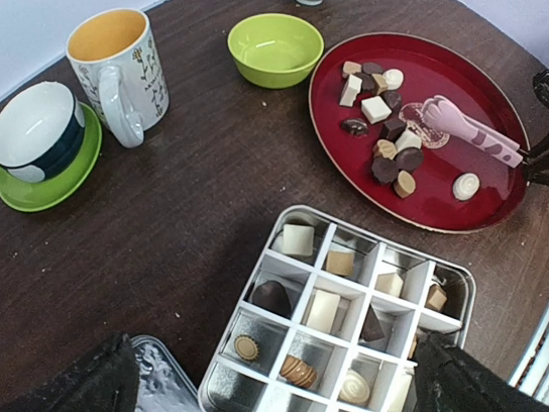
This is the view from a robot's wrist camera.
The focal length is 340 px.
With y measured upward from the image's bottom edge, which of the mug at (113, 58) or the chocolate at (409, 160) comes first when sorting by y descending?
Answer: The mug.
If the robot collected items in top-down order as shown in the photo, which of the mug at (113, 58) or the chocolate at (409, 160) would be collected earlier?
Answer: The mug.
Is a leftward sweep from the image centre the one that risks meeting the chocolate at (409, 160)?
Answer: No.
If you read the photo like a line of English text, does the mug at (113, 58) come after or before the middle?
Answer: Before.
